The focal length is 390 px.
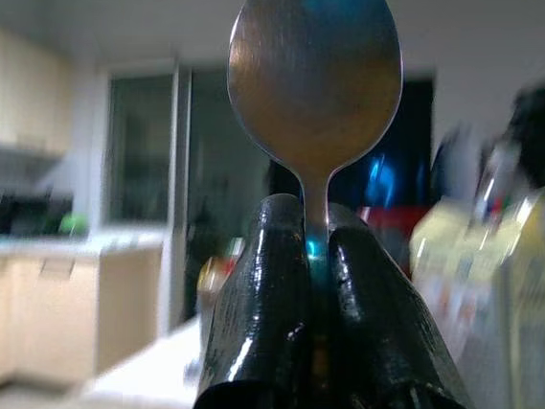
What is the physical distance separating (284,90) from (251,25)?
18 mm

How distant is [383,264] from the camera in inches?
2.73

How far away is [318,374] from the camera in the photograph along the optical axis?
66mm

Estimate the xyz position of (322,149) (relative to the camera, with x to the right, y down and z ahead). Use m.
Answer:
(0.012, -0.013, 0.092)

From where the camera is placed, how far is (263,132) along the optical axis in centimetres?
9.4

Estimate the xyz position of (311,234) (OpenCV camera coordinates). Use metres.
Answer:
(0.009, 0.007, 0.088)

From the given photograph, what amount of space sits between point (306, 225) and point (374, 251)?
0.063ft

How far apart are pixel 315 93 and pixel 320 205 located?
0.089 ft

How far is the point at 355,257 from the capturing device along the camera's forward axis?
72 millimetres

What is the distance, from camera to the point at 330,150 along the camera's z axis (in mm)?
92

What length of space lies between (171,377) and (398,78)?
51.8 centimetres

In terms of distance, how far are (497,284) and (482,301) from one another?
2.4cm

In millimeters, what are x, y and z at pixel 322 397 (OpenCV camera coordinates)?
(8, 33, 66)

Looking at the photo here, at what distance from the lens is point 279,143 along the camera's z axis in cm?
9.3

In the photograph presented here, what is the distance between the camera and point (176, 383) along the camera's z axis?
496 millimetres

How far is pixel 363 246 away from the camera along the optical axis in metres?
0.076

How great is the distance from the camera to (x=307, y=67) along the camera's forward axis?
0.092 metres
